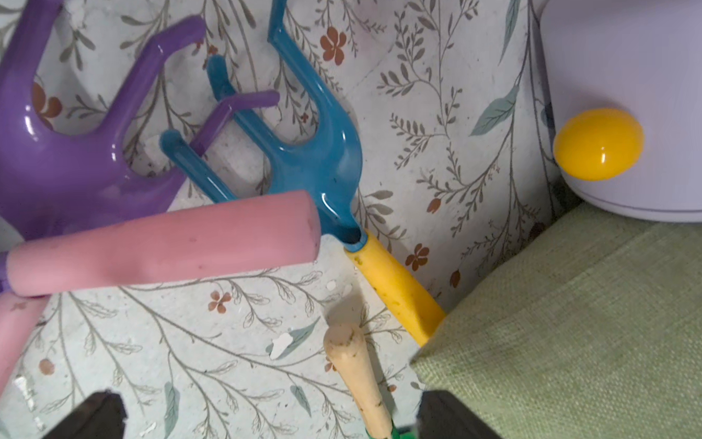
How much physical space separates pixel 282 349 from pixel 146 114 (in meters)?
0.132

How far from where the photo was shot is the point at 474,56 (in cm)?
20.3

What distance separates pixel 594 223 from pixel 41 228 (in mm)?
257

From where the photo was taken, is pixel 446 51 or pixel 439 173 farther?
pixel 439 173

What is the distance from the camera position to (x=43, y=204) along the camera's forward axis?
3.97 inches

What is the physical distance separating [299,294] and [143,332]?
0.257ft

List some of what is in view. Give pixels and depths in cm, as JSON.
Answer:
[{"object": "yellow handle", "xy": [396, 288], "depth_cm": 19.4}, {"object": "small green rake", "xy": [367, 388], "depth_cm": 19.8}]

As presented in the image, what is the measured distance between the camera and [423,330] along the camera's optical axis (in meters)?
0.211

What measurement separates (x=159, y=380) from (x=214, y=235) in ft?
0.333

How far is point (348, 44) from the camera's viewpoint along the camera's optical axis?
0.533 ft

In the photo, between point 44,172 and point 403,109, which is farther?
point 403,109

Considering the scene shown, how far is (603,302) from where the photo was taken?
7.27 inches

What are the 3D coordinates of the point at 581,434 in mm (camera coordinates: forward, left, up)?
(171, -93, -84)

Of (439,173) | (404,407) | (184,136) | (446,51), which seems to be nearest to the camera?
(184,136)

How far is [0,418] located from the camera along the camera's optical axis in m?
0.125

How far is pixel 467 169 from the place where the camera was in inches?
8.83

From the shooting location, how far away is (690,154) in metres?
0.182

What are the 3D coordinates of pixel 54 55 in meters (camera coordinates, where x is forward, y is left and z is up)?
(0.104, 0.104, 0.055)
